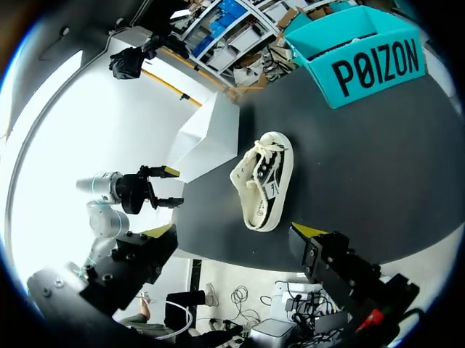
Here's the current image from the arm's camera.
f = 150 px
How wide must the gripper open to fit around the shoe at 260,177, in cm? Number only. 13.7
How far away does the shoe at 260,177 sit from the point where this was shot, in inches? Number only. 12.3
